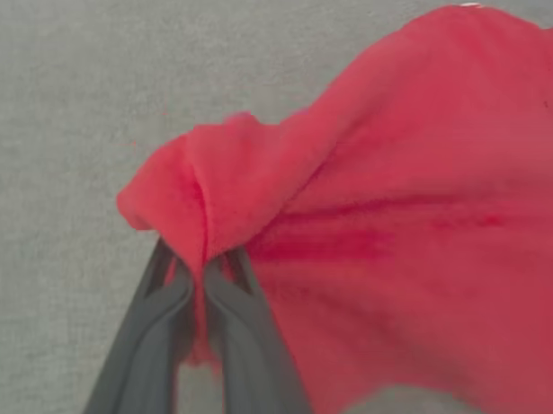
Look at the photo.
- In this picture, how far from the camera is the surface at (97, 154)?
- 23.4 centimetres
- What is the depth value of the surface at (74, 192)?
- 22.1 centimetres
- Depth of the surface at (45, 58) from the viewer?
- 26.8 centimetres
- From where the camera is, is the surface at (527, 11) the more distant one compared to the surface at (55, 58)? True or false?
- true
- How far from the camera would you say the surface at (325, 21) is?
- 31.6 centimetres
